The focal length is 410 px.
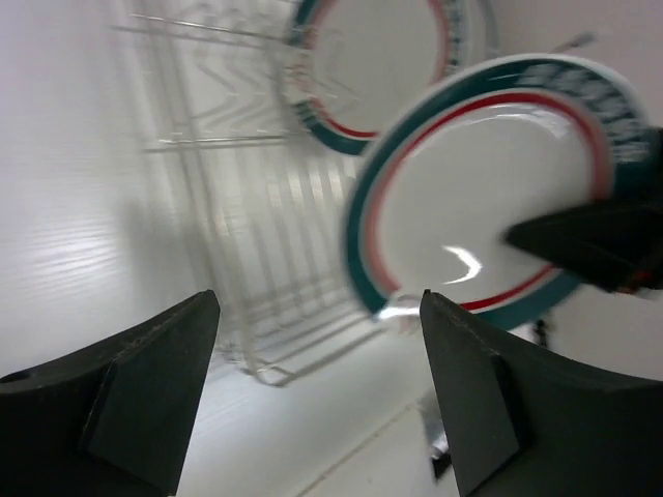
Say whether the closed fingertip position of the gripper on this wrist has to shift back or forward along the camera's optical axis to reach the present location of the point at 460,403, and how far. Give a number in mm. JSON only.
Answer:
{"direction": "back", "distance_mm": 48}

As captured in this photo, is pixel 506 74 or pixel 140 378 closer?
pixel 140 378

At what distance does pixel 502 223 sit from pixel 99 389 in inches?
9.95

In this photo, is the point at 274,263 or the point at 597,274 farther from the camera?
the point at 274,263

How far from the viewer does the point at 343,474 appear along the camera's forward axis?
47.1 cm

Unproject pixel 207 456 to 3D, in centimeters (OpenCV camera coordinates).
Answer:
(-11.6, 18.9, 36.6)

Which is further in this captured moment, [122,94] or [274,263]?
[274,263]

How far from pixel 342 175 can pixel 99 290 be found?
12.08 inches

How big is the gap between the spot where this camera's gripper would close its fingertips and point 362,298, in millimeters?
124

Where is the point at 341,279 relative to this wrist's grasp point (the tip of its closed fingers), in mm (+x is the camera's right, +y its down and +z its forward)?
(14, 19, 353)

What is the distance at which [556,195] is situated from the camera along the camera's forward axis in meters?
0.259

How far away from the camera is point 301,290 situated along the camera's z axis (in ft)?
1.504

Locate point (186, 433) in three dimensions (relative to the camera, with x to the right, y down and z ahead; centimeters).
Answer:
(-4.4, 5.4, 11.8)

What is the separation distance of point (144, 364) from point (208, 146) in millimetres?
339

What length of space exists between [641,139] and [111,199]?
37.4 centimetres

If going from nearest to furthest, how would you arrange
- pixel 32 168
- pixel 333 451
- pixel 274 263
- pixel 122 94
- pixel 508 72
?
1. pixel 508 72
2. pixel 32 168
3. pixel 122 94
4. pixel 274 263
5. pixel 333 451

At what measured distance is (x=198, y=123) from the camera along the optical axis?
15.40 inches

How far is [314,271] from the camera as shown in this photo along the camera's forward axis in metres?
0.473

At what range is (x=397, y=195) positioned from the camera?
0.248 m

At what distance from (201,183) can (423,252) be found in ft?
0.748

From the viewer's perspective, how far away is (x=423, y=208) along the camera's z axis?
256 mm

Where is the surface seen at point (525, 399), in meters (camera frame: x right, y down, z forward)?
(0.032, 0.025, 0.067)

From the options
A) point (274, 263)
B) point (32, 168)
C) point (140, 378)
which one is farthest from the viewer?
point (274, 263)

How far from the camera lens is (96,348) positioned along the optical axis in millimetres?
91

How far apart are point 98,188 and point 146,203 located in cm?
3.8

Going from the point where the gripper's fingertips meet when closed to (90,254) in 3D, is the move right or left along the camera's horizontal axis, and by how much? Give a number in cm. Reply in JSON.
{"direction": "left", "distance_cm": 18.6}

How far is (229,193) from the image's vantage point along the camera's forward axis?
1.335 ft
